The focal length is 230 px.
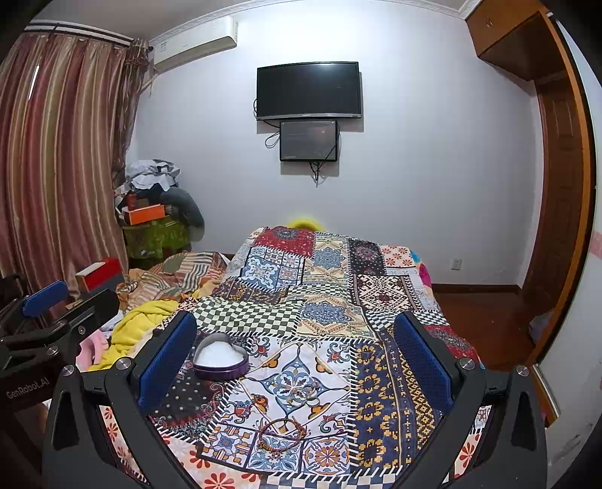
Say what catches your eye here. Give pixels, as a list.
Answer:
- reddish-brown beaded bracelet (282, 435)

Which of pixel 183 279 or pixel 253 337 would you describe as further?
pixel 183 279

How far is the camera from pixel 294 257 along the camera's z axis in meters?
0.892

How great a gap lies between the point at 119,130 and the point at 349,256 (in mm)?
2197

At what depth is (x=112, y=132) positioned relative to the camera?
1.404 meters

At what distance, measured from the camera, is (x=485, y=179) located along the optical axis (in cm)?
127.0

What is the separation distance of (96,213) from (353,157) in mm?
2003

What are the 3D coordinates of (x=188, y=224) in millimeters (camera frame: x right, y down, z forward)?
(-885, -206, 1824)

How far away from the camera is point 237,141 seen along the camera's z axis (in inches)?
62.78

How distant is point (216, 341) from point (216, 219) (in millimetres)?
1564

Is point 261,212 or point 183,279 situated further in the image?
point 261,212

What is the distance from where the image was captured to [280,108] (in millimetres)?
1399

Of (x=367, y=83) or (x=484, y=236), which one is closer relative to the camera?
(x=367, y=83)

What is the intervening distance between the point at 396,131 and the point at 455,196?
642 millimetres

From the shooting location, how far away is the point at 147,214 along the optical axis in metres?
1.416

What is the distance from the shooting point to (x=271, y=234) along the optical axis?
990mm

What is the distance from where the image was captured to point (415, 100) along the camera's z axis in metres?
1.227

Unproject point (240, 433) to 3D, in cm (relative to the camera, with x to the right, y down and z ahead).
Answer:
(-7.3, 25.4, 24.0)
